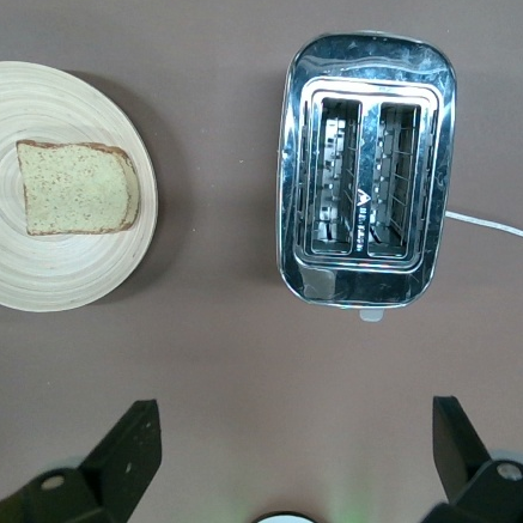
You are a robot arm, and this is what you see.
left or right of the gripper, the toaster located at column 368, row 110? right
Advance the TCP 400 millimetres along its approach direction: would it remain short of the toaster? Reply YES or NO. NO
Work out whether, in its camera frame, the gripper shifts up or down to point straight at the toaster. up
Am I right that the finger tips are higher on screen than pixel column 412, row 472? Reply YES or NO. YES
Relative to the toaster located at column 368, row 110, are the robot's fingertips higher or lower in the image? lower
